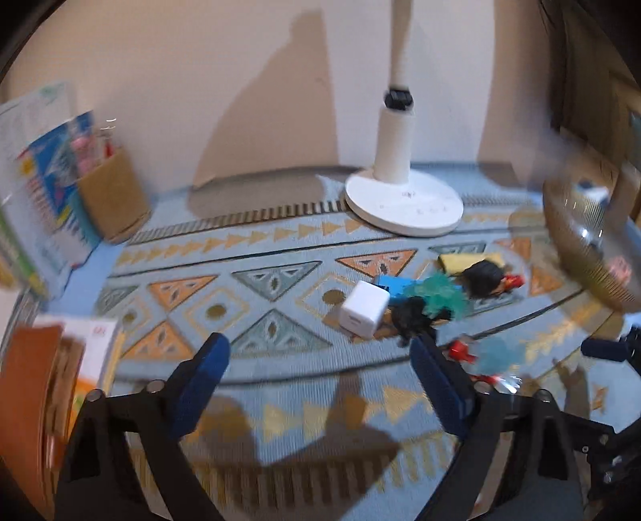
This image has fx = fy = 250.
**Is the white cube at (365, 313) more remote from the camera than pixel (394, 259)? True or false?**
False

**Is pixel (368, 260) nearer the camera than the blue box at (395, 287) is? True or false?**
False

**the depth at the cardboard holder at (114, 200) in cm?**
25 centimeters

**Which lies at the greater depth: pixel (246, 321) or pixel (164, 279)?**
Pixel (164, 279)

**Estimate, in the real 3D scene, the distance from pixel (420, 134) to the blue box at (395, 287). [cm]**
29 centimeters

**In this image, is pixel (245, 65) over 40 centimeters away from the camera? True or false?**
False

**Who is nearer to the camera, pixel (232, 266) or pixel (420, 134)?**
Pixel (232, 266)

